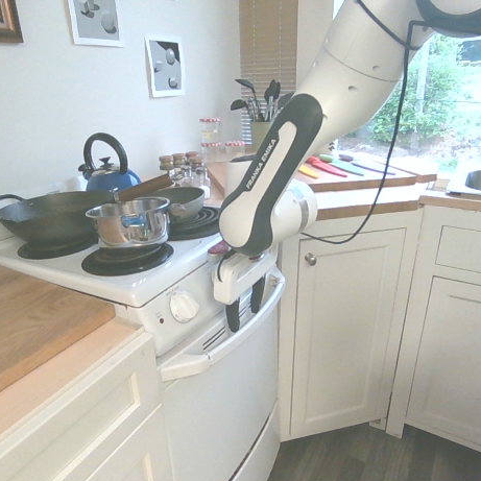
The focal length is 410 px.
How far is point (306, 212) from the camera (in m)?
0.67
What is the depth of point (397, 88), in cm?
53.1
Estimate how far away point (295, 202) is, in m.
0.66
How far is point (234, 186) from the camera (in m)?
0.72
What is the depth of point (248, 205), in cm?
61.0
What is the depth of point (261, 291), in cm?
88.7
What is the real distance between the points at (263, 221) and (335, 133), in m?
0.15
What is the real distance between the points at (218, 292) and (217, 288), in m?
0.008
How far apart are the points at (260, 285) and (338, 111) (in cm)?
43.7
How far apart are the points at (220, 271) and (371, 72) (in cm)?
39.1
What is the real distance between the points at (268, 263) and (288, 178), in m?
0.33
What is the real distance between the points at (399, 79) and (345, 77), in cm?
7.0
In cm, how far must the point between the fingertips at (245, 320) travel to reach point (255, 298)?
5.2
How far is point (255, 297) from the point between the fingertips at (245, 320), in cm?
5.4
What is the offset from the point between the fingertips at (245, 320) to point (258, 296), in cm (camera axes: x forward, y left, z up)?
0.9, -2.8, 5.0
